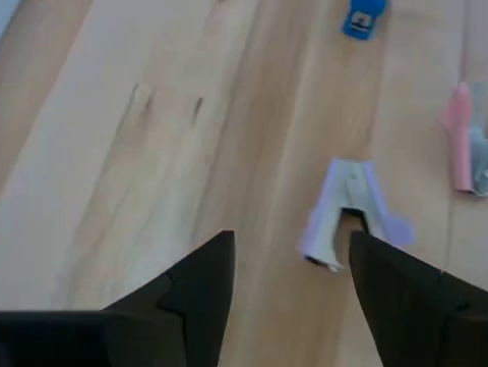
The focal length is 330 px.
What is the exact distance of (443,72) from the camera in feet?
0.593

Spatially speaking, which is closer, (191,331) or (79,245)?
(191,331)

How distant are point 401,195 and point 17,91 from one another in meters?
0.210

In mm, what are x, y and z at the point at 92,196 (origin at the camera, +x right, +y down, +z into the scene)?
(-74, 6, 166)

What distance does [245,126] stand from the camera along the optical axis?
0.175m

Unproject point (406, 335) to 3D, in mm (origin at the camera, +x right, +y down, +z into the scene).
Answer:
(36, 34, 71)

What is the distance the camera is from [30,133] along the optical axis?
17.7 cm

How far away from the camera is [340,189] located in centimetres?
15.0

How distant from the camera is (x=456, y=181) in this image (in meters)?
0.159

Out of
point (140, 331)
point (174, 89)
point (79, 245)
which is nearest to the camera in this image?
point (140, 331)

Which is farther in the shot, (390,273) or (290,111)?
(290,111)

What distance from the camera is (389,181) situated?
0.536 ft

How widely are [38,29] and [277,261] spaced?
0.616 feet

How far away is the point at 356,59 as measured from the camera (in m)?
0.185

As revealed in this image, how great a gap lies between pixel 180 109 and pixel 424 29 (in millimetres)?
152

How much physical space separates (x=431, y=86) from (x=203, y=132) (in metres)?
0.129

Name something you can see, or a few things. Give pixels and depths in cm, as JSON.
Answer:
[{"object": "lilac staple remover", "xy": [350, 204], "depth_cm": 14.8}]

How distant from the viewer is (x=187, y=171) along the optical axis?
168 millimetres
